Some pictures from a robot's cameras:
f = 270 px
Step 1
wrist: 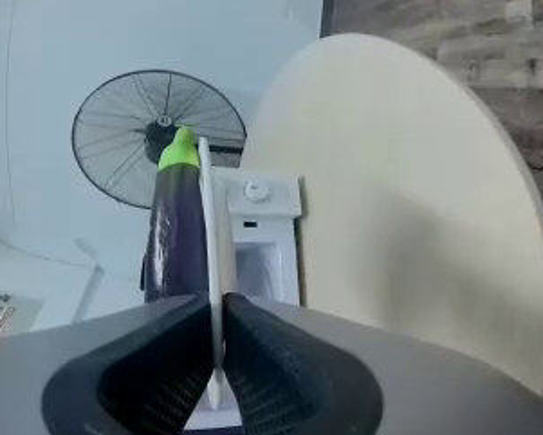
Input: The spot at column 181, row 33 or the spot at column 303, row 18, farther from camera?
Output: The spot at column 303, row 18 is further away.
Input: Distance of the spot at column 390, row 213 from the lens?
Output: Somewhere near 0.33 meters.
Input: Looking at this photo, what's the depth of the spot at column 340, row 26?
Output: Somewhere near 1.52 meters.
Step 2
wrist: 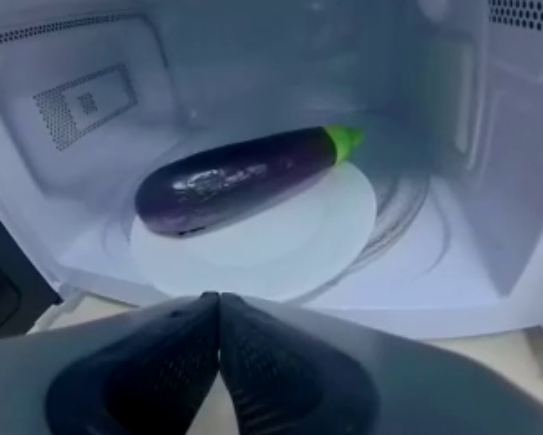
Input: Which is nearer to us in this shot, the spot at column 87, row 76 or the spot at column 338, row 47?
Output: The spot at column 87, row 76 is nearer the lens.
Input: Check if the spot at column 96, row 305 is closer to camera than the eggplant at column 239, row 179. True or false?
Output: False.
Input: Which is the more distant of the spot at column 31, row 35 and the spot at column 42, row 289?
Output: That's the spot at column 42, row 289.
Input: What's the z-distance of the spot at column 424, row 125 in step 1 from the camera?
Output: 0.27 meters.
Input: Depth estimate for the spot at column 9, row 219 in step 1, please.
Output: Its depth is about 1.39 meters.
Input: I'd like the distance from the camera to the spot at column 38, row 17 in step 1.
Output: 0.98 meters from the camera.
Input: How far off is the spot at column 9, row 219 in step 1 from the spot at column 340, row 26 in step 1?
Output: Straight line: 2.65 meters.
